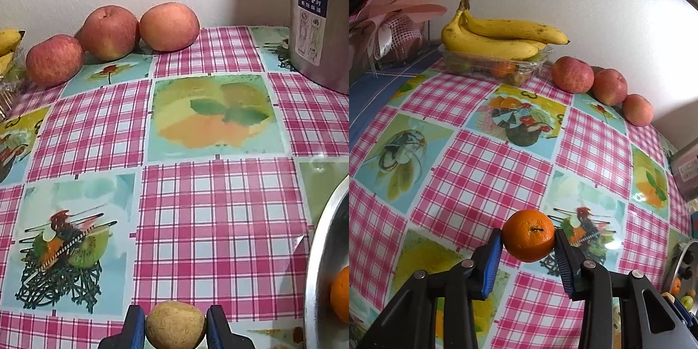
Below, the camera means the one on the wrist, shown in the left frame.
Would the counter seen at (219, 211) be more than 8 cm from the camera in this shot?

Yes.

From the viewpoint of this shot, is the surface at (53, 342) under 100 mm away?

No.

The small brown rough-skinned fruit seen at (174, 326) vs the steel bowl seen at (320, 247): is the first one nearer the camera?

Yes.

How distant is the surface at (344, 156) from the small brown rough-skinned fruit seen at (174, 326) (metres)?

0.196 m.

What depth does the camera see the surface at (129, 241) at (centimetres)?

19.8 cm.

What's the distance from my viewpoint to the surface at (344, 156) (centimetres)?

20.8 cm.

